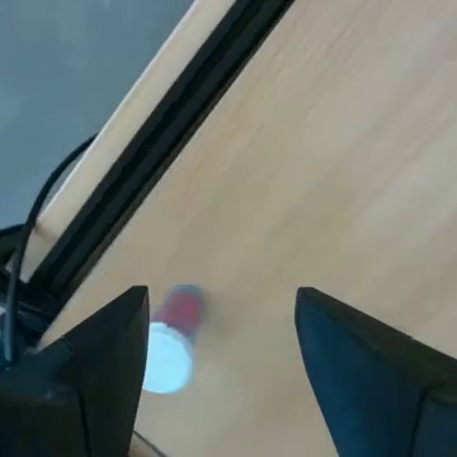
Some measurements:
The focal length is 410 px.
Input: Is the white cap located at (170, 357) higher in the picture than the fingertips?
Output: No.
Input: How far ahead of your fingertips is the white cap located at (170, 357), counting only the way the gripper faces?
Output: 3.5 cm more.
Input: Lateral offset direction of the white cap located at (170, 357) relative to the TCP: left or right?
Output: I'm going with left.
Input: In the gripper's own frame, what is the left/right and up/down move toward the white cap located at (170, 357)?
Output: The gripper should go 1.6 cm to the left and 4.3 cm down.
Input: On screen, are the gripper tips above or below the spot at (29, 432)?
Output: In the image, the gripper tips are above the spot at (29, 432).
